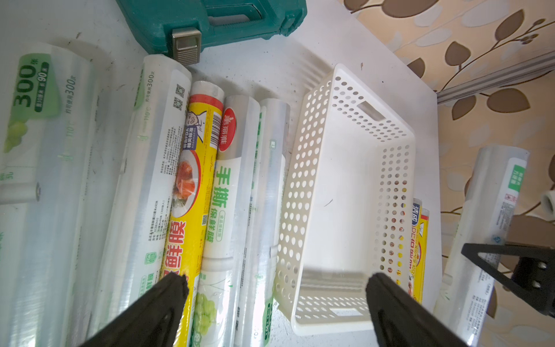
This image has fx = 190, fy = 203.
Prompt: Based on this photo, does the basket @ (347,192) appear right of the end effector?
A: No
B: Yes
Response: B

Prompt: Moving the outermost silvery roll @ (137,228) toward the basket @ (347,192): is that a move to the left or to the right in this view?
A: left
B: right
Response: B

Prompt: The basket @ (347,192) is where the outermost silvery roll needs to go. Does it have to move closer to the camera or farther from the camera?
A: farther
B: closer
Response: A

